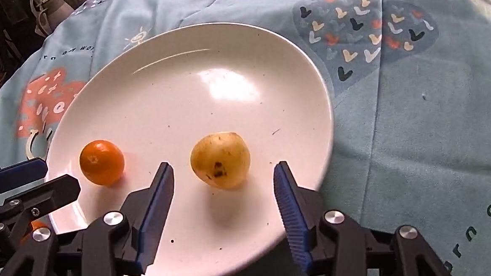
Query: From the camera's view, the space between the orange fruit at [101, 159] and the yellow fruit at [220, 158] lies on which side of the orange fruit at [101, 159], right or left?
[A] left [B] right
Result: B
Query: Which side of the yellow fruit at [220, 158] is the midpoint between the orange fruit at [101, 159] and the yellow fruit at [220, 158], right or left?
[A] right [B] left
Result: B
